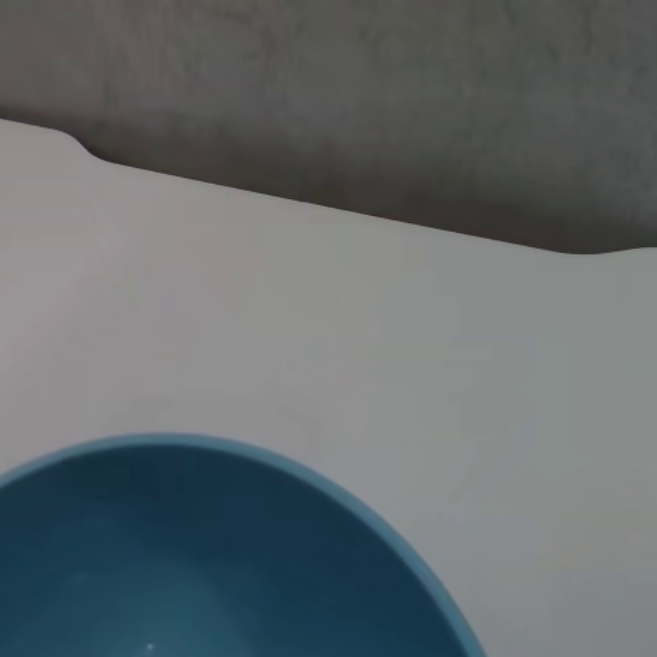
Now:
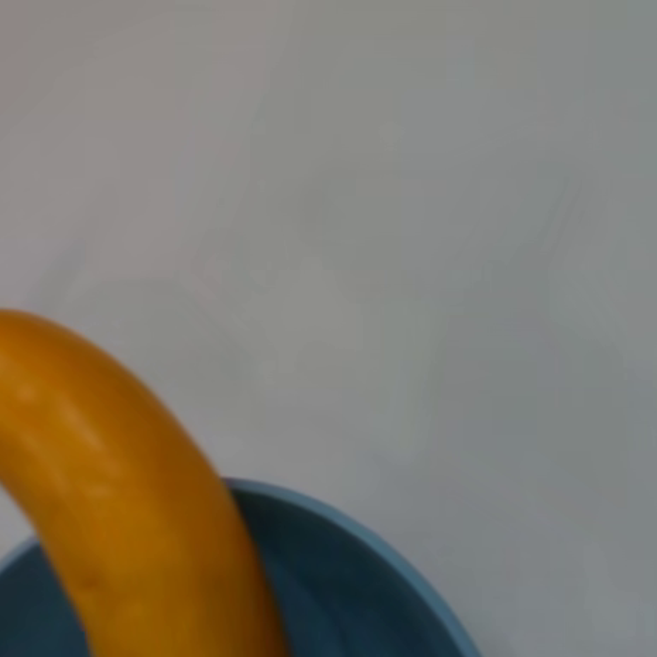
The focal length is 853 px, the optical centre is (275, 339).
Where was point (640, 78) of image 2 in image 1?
[345, 356]
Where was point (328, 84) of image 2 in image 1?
[125, 313]
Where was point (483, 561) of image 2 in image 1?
out of view
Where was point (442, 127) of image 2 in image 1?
[204, 364]
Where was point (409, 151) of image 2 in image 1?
[175, 376]
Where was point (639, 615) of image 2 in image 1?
out of view
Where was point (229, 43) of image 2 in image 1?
[53, 265]
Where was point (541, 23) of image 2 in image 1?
[287, 303]
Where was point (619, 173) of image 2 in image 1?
[319, 421]
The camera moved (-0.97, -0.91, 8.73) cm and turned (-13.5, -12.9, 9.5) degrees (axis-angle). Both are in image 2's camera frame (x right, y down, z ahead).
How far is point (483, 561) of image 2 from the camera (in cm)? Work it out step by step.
Match in image 1: out of view, so can't triangulate
Depth by eye: about 25.7 cm
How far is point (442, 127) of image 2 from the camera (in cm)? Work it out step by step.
Match in image 1: (204, 364)
Lens distortion: small
Without the rotation = (204, 364) rotated by (13.5, 12.9, -9.5) degrees = (386, 156)
Disparity in x = 386 - 442 = -56 px
Pixels from centre = 386 - 275 = 111 px
Depth = (focal length * move right - pixels from centre * move ahead) / disparity = (853 * (-0.97) - 111 * 8.73) / (-56) = (-827.41 - 969.03) / (-56) = -1796.44 / (-56) = 32.1 cm
